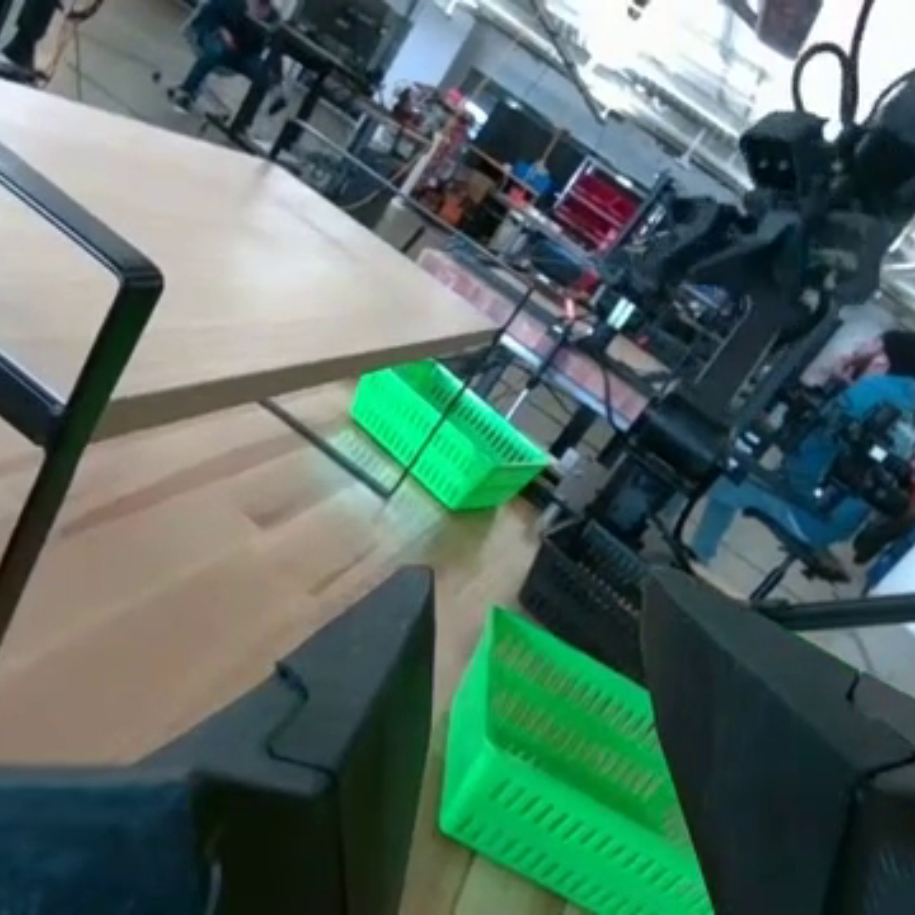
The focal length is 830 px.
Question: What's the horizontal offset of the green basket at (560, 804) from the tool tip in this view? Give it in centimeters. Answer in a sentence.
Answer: The side-to-side move that centers the gripper on the green basket at (560, 804) is 2.2 cm right.

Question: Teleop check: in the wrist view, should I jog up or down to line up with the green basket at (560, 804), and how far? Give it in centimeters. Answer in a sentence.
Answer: In the wrist camera image, the vertical offset of the green basket at (560, 804) from the gripper's pointing line is 18.6 cm down.

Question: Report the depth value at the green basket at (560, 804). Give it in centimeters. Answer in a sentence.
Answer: From the lens, the green basket at (560, 804) is about 33.1 cm away.

